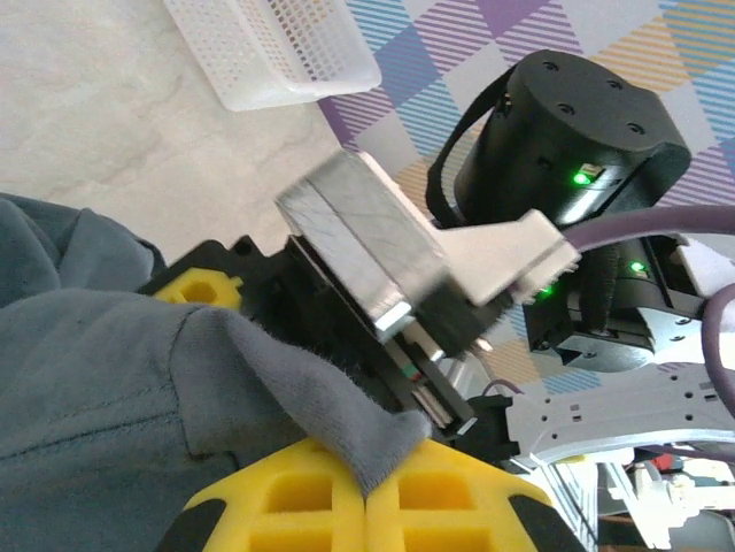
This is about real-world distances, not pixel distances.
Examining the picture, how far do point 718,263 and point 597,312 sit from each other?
113 mm

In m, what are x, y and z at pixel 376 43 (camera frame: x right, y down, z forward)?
(0.023, -0.360, 0.689)

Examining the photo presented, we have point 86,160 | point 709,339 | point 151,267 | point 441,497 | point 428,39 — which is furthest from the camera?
point 428,39

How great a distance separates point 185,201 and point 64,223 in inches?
5.55

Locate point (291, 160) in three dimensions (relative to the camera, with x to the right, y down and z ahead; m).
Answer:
(-0.090, -0.151, 0.582)

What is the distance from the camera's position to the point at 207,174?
0.461m

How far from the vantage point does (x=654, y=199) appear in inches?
6.79

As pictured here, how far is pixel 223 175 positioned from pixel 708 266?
0.422 metres

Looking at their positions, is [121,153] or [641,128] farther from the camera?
[121,153]

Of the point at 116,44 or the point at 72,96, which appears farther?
the point at 116,44

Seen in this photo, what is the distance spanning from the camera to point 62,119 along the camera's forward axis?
1.187 ft

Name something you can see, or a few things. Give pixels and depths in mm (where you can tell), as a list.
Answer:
- grey t-shirt (286, 391): 78 mm
- basket (276, 47)

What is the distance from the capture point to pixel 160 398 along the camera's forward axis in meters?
0.092

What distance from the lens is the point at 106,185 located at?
37.1cm

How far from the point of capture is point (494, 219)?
0.584ft

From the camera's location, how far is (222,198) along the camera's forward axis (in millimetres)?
466

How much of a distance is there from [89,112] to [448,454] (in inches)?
16.93

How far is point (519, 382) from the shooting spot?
0.806m
